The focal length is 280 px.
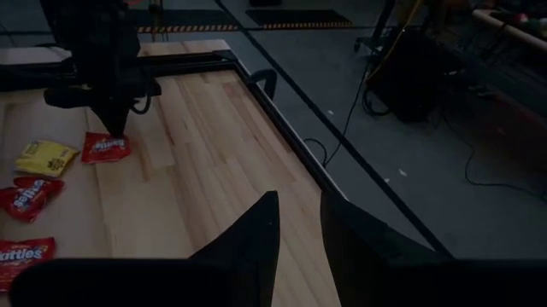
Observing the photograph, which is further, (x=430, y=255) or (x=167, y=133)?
(x=167, y=133)

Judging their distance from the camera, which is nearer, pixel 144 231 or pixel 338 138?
pixel 144 231

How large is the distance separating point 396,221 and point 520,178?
1.308 meters

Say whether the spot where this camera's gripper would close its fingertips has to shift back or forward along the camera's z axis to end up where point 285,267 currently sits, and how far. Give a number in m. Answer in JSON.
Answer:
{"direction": "forward", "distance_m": 0.342}

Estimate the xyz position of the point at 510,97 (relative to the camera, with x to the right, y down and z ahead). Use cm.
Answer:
(191.9, -47.0, 225.2)

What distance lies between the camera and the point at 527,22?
6.257 ft

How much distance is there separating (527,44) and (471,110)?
2.355ft

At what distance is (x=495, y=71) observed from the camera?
225.0 centimetres

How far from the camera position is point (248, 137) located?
2.098 feet

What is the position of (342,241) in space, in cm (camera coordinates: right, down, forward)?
(1.9, 2.5, 8.0)

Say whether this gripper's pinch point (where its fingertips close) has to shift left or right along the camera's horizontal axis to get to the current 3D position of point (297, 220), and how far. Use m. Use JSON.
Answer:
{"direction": "right", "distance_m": 0.029}

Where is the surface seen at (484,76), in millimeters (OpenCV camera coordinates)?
(1735, -657, 2294)

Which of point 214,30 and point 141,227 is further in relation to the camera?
point 214,30

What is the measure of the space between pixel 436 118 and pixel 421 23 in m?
0.866

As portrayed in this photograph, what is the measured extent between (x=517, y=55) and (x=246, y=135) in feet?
9.036

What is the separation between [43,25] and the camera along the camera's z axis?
2.361 m

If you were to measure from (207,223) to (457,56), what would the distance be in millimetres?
2450

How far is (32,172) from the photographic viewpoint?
461 millimetres

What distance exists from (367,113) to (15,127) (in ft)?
7.354

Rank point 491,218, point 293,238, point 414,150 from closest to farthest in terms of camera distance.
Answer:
1. point 293,238
2. point 491,218
3. point 414,150

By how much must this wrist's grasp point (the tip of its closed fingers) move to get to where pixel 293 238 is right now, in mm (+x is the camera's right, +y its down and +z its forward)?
(21, 128, 379)

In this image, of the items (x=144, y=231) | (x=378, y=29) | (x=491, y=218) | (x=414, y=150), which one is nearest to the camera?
(x=144, y=231)

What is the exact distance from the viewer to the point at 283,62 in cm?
269.3

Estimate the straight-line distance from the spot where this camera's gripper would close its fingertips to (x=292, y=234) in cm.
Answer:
40.4

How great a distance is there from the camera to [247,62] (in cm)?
257.1

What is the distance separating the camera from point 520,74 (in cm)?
226.7

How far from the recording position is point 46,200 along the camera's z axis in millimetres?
443
